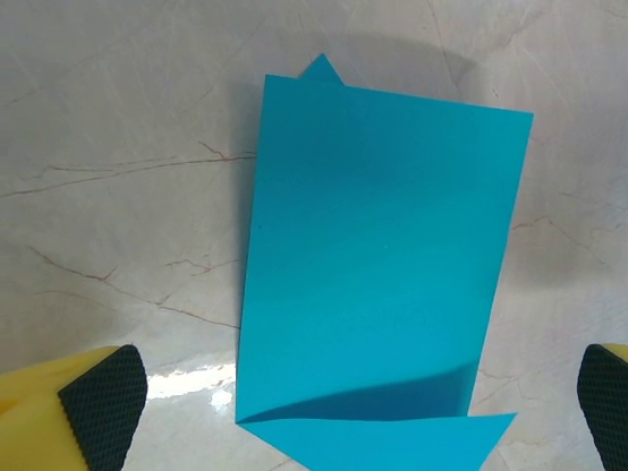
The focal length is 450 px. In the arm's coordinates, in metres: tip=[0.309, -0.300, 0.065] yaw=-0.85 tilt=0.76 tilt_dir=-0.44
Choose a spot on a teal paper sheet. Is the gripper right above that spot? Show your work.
Teal paper sheet: at (387, 190)
Going straight down, the gripper lands at: (259, 307)
Offset right in the image ≈ 0.036 m
Offset up in the image ≈ 0.031 m
Image right, in the arm's axes = (cos(yaw), sin(yaw)) = (cos(-0.85), sin(-0.85)) = (0.660, -0.751)
Image up, in the arm's axes = (-sin(yaw), cos(yaw)) = (0.751, 0.660)
Move = offset right * image right + offset up * image up = 0.036 * (0.660, -0.751) + 0.031 * (0.751, 0.660) = (0.047, -0.007) m
Target = tip + move = (0.309, -0.300) + (0.047, -0.007) = (0.356, -0.307) m
Distance to move = sqrt(0.047^2 + (-0.007)^2) = 0.048 m
Lined up (within 0.02 m)? 0.048 >= 0.02, so no
